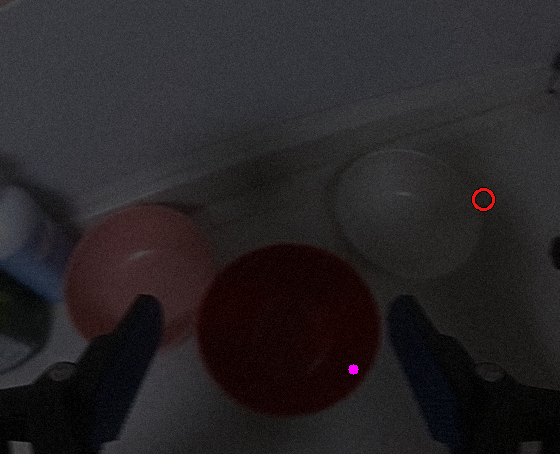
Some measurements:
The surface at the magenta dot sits 0.223 m from the camera.
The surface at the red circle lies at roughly 0.351 m from the camera.
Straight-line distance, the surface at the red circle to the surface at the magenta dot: 0.247 m.
